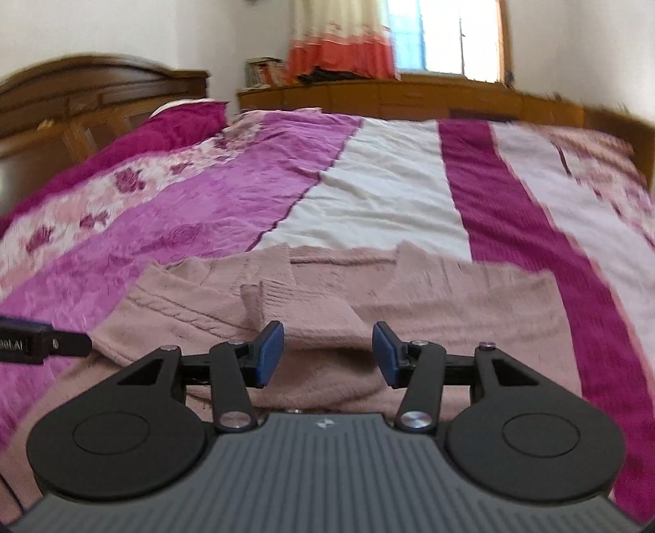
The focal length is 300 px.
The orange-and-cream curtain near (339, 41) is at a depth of 2134 mm.
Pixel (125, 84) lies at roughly 1177 mm from the camera.
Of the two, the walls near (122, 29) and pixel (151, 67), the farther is pixel (151, 67).
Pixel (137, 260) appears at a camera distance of 401 mm.
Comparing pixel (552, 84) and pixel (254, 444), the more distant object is pixel (552, 84).
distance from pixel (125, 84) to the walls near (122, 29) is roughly 364 mm
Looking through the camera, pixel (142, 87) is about 1300 mm away.
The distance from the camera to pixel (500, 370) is 74 mm.
